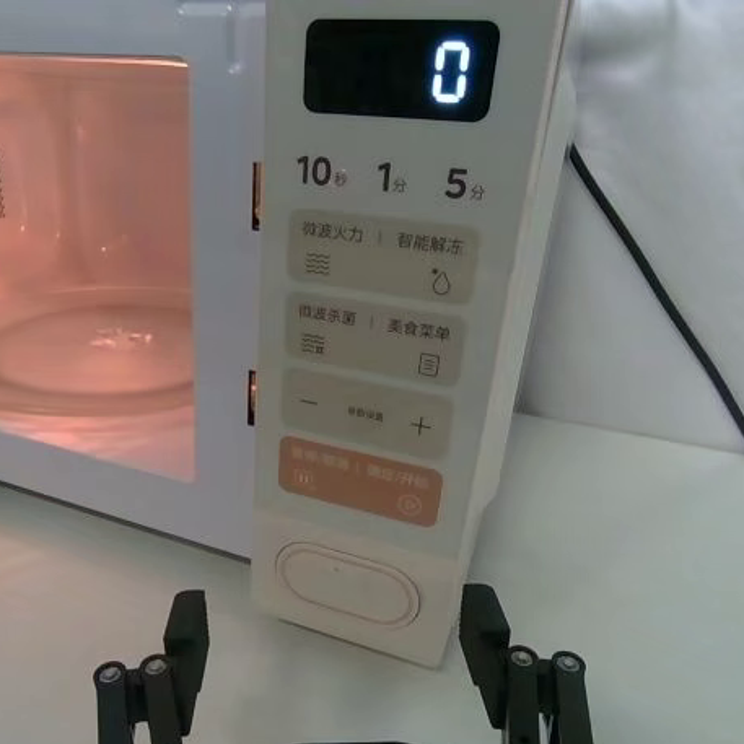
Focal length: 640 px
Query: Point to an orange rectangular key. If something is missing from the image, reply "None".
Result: column 357, row 485
